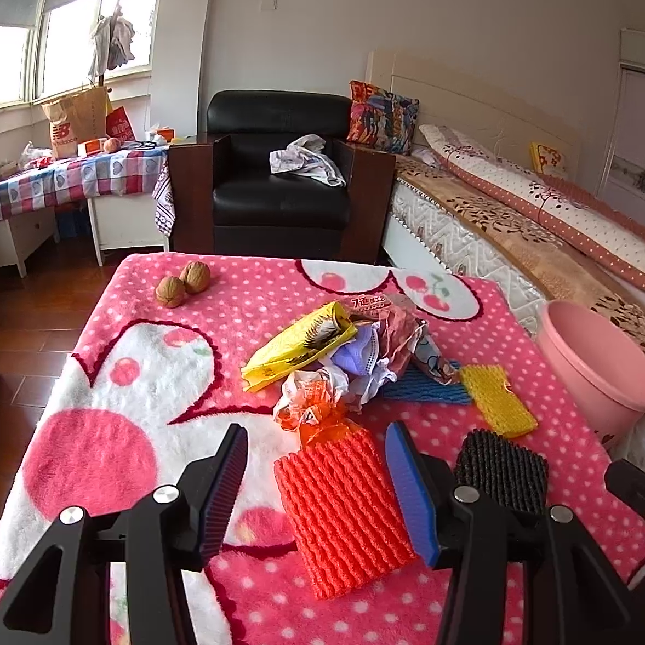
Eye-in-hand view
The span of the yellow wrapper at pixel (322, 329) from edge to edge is 31 mm.
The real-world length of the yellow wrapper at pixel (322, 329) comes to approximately 91 mm.
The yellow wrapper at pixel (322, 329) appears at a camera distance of 233 mm.
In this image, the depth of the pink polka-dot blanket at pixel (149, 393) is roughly 250 mm.
